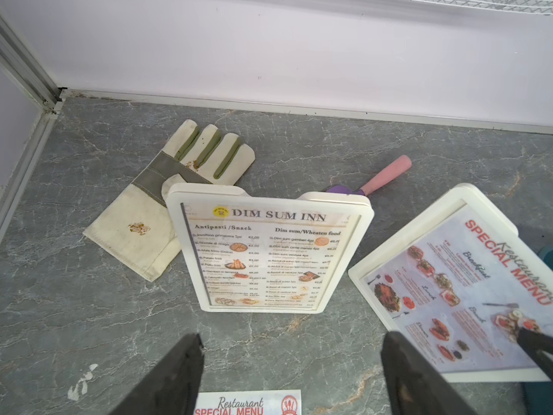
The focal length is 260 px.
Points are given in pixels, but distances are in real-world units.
The distance from the point at x=109, y=351 to the point at x=448, y=351 is 40.9 centimetres.
A straight line from the point at x=537, y=86 to the point at x=121, y=29 would be 78.7 centimetres long.
From where the picture was taken, the point at x=227, y=217 is about 21.7 centimetres away.
The camera sees the point at x=109, y=351 at a depth of 33.6 centimetres.
The estimated distance from the point at x=227, y=217 to the point at x=105, y=141 is 37.1 centimetres.
In this image, the depth of the point at x=537, y=86 is roughly 49.5 centimetres.
